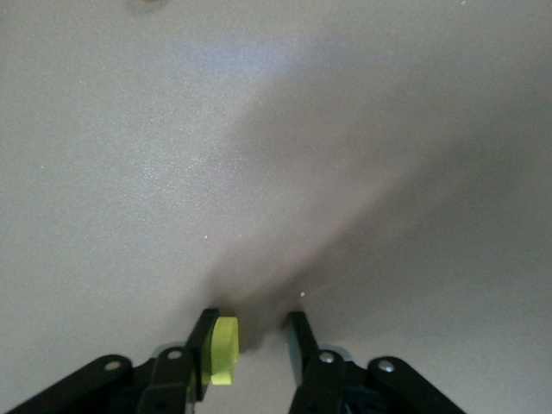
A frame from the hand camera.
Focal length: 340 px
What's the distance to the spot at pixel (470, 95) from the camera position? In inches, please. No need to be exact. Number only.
5
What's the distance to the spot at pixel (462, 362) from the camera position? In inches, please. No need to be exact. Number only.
6
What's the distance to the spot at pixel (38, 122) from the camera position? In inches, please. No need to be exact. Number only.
6
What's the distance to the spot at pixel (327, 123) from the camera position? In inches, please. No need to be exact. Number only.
5
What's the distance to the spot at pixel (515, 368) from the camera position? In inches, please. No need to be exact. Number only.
6
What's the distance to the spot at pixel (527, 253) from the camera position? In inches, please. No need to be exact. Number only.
6
